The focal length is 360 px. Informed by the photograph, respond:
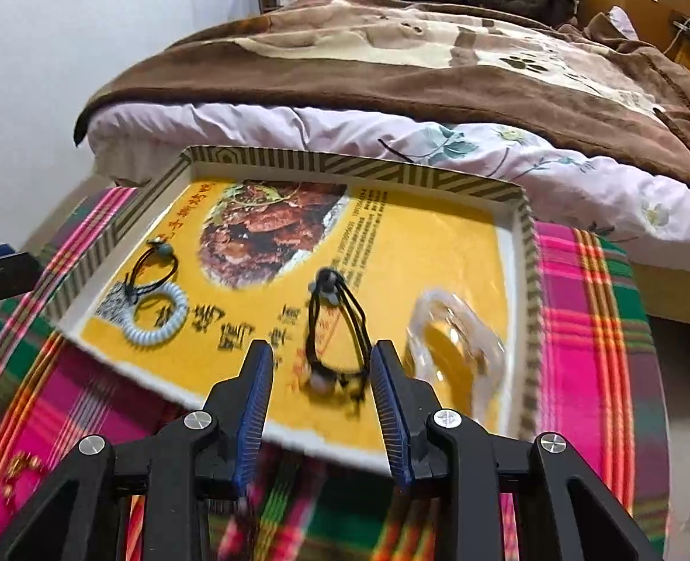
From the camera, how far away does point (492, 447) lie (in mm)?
70

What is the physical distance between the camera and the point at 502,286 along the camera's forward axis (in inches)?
9.63

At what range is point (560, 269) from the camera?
25.5 centimetres

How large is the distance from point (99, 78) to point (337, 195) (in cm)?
147.4

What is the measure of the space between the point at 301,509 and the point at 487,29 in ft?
5.00

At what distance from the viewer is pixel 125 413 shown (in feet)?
0.63

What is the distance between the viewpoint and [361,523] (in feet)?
0.51

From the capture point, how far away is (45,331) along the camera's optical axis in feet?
0.76

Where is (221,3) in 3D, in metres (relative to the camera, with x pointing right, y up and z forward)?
(-0.707, 1.646, 1.580)

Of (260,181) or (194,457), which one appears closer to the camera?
(194,457)

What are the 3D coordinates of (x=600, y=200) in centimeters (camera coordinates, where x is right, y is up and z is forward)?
(37.7, 11.0, 42.0)

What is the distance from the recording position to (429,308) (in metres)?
0.19

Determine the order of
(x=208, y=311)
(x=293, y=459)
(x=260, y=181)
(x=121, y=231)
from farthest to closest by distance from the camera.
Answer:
(x=260, y=181), (x=121, y=231), (x=208, y=311), (x=293, y=459)

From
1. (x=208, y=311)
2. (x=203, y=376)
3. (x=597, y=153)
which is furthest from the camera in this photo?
(x=597, y=153)

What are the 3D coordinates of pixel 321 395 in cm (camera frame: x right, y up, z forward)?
(-1.3, -6.6, 20.0)

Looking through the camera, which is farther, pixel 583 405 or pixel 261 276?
pixel 261 276

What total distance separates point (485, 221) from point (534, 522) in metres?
0.26

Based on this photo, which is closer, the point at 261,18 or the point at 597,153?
the point at 597,153

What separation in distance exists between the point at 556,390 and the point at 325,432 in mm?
146

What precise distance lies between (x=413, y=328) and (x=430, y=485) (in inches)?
4.62

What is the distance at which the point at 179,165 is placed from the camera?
0.32m

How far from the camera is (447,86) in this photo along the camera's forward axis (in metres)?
0.60

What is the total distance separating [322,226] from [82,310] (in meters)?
0.21
